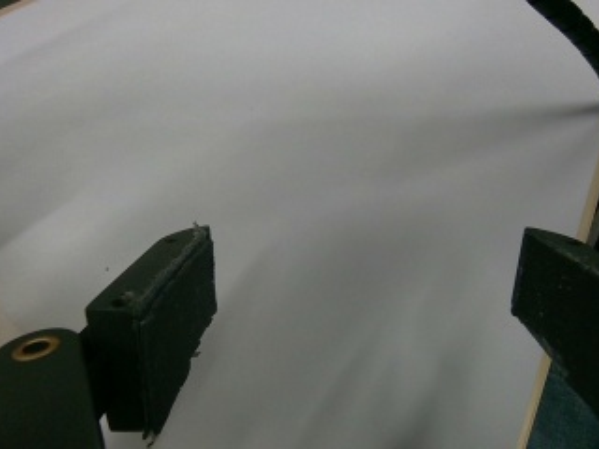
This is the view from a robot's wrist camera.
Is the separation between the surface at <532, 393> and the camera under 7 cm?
no
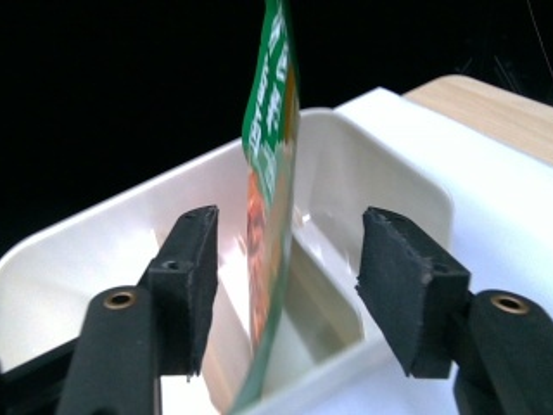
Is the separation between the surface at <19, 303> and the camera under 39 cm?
yes
